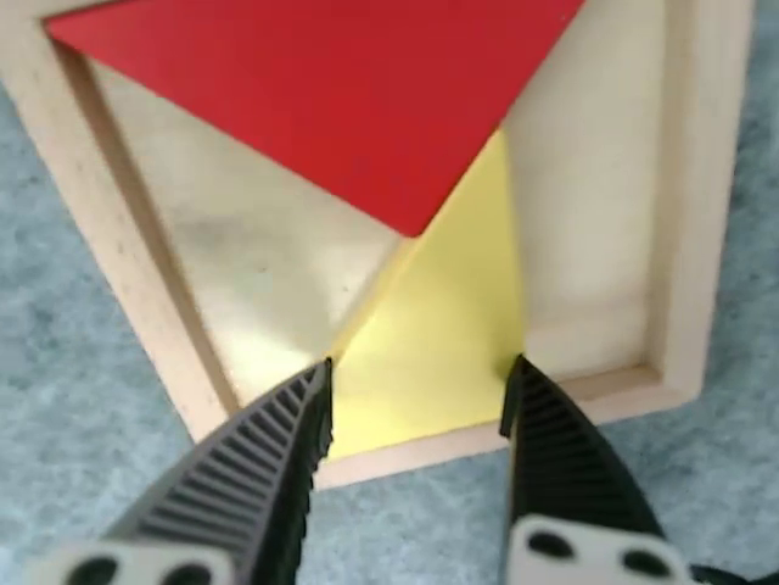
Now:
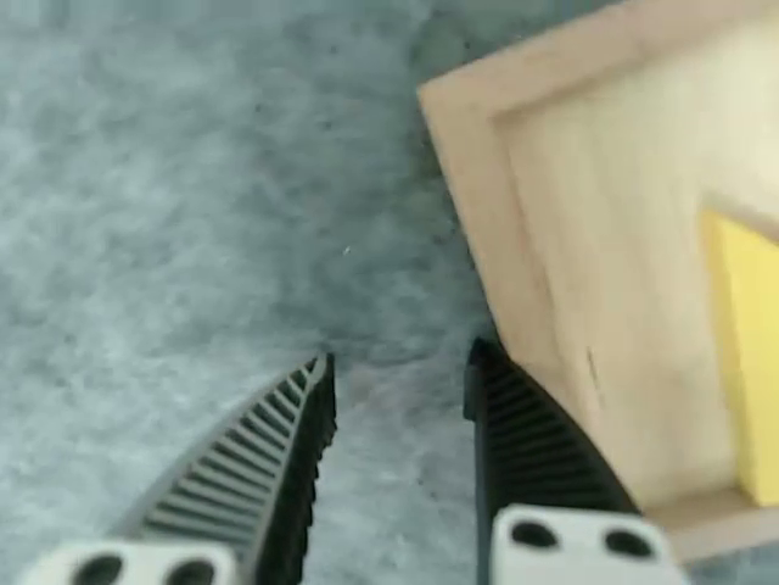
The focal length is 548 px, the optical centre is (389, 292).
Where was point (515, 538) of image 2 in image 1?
on the gripper
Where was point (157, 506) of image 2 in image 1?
on the gripper
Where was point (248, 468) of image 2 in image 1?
on the gripper
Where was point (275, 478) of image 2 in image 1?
on the gripper
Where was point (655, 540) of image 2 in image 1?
on the gripper
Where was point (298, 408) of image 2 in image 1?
on the gripper
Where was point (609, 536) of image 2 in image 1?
on the gripper
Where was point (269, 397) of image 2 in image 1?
on the gripper
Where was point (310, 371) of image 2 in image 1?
on the gripper
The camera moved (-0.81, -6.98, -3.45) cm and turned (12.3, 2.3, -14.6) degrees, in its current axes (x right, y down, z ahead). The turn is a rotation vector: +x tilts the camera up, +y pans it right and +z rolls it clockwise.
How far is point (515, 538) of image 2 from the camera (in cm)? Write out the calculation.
Match in image 1: it moves with the camera, so can't triangulate
Estimated depth ~ 7.5 cm
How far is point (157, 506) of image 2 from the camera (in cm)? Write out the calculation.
Match in image 1: it moves with the camera, so can't triangulate
Estimated depth ~ 8.3 cm
